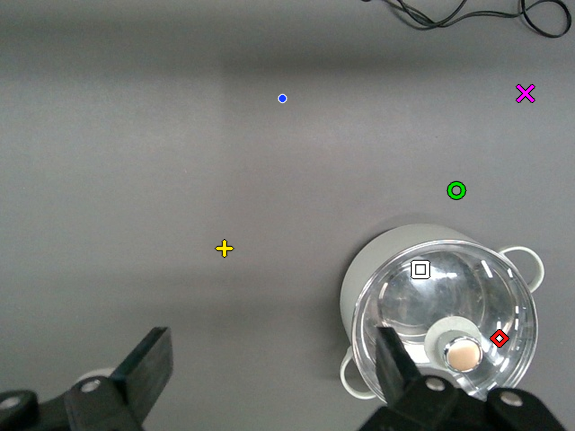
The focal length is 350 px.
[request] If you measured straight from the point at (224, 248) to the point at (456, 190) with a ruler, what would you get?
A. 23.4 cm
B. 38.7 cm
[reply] B.
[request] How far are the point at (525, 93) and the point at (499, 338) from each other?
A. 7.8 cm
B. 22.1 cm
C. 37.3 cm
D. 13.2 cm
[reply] C.
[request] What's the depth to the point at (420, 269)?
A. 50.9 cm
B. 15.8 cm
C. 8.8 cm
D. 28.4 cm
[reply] A.
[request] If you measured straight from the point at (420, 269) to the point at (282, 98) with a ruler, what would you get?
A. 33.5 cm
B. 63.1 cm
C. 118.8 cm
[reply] A.
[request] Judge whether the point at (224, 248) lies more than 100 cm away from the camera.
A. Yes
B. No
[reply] B.
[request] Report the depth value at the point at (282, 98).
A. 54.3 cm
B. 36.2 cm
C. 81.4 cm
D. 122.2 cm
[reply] A.
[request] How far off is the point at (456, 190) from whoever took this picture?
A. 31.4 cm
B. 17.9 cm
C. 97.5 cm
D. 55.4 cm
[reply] D.
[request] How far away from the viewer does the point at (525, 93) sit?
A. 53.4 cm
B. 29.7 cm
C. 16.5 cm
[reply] A.
